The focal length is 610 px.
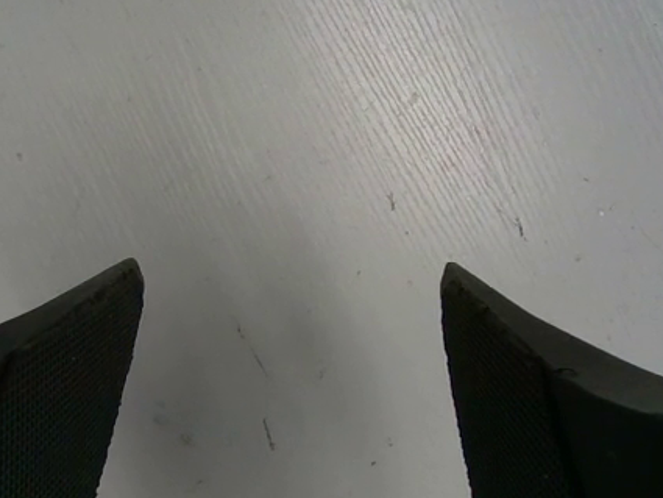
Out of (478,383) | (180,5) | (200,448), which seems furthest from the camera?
(200,448)

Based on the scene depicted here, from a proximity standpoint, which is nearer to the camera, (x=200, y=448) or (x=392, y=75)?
(x=392, y=75)

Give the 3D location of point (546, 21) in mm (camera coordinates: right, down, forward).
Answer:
(99, -105, 277)

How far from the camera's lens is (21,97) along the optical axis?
279 millimetres

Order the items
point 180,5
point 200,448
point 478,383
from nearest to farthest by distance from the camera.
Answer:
point 478,383, point 180,5, point 200,448

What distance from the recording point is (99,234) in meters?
0.29

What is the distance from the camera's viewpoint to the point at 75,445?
11.1 centimetres

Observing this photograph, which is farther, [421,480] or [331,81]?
[421,480]

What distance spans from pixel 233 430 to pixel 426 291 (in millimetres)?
115

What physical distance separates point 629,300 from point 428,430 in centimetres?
11.3

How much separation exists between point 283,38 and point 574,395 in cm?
23.7

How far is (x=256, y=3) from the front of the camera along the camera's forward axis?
10.85 inches

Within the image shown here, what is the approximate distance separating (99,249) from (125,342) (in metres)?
0.16

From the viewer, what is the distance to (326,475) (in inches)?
11.90

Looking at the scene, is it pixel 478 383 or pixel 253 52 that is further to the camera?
pixel 253 52

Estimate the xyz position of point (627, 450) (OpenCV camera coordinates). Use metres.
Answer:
(0.031, 0.021, 0.065)

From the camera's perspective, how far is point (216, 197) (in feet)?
0.94

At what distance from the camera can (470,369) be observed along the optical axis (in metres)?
0.12

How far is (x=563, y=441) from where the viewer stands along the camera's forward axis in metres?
0.08

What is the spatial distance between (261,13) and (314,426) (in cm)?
19.7

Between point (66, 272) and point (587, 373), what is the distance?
0.26 meters

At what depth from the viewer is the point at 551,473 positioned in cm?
8.5

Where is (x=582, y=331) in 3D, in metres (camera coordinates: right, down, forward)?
(0.119, 0.039, 0.295)
